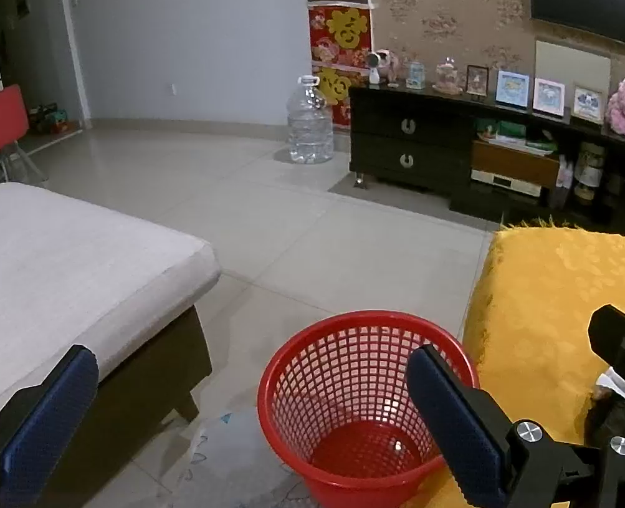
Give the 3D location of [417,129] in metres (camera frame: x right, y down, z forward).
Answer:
(0.409, -0.462, 1.367)

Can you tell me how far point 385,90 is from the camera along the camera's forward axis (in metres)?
1.34

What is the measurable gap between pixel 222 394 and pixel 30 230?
20.76 inches

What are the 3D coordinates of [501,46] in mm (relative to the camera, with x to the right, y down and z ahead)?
(886, -897, 1388)

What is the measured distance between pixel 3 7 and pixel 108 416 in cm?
519.4

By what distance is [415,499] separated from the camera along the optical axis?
0.28 meters

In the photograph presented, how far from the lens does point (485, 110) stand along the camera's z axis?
1200 mm

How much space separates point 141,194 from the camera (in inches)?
67.03

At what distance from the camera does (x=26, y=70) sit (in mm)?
3135

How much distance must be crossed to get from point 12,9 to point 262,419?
5.06 metres

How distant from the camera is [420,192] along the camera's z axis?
1594mm

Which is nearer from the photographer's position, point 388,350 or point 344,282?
point 388,350

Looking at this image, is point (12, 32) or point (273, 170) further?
point (12, 32)

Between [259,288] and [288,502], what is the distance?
0.75 meters

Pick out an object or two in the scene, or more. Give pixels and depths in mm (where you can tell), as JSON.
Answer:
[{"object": "black TV cabinet", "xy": [412, 142], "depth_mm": 1405}, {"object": "red plastic mesh waste basket", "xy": [359, 404]}, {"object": "large clear water jug", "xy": [311, 123]}]

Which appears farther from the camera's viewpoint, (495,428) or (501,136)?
(501,136)

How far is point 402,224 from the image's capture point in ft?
4.56

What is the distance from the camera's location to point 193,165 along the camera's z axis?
77.62 inches
